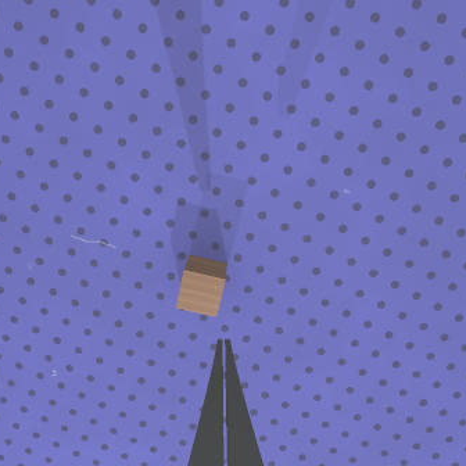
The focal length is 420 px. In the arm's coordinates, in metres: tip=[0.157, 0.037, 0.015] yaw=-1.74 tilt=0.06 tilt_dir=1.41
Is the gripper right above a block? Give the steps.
Block: at (201, 286)
Spot straight below the gripper: (228, 300)
Error right in the picture ≈ -0.012 m
Error up in the picture ≈ 0.018 m
Picture right, in the arm's axes = (cos(yaw), sin(yaw)) = (cos(-1.74), sin(-1.74)) = (-0.168, -0.986)
Picture up, in the arm's axes = (-sin(yaw), cos(yaw)) = (0.986, -0.168)
Move = error right · picture right + error up · picture up = -0.012 · (-0.168, -0.986) + 0.018 · (0.986, -0.168) = (0.020, 0.009) m
New position = tip + move = (0.157, 0.037) + (0.020, 0.009) = (0.177, 0.046) m
Distance to move = √(0.020² + 0.009²) = 0.022 m
Lined up (within 0.02 m)? 0.022 ≥ 0.02, so no
